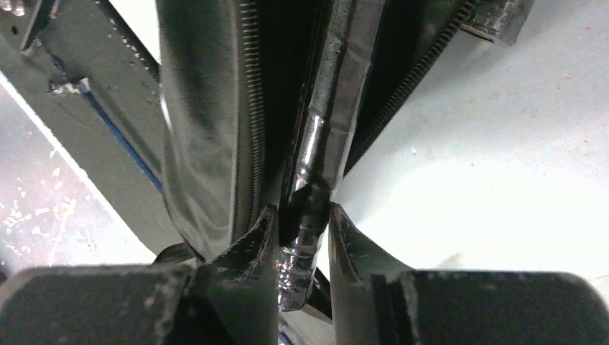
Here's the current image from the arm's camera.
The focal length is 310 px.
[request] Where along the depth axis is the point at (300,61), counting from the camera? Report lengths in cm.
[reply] 14.5
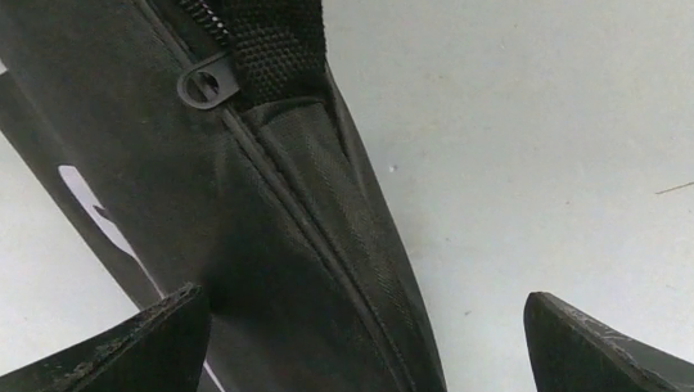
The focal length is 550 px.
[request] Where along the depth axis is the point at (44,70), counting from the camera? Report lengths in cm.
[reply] 14.8
